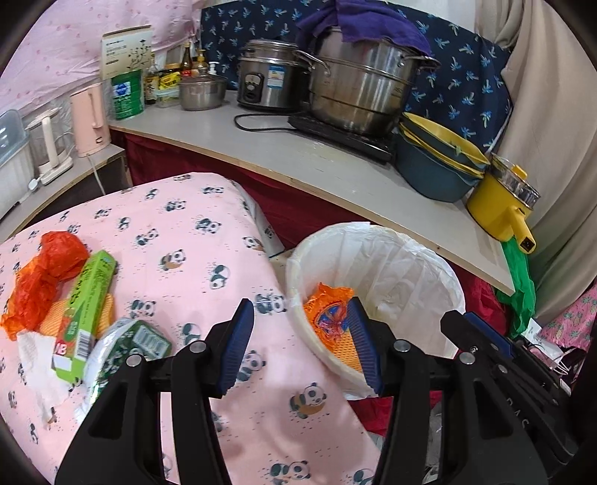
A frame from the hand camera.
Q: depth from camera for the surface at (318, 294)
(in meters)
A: The surface at (318, 294) sits about 0.390 m away.
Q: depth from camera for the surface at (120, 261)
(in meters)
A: The surface at (120, 261) sits about 0.244 m away.
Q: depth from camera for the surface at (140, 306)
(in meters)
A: The surface at (140, 306) sits about 0.212 m away.
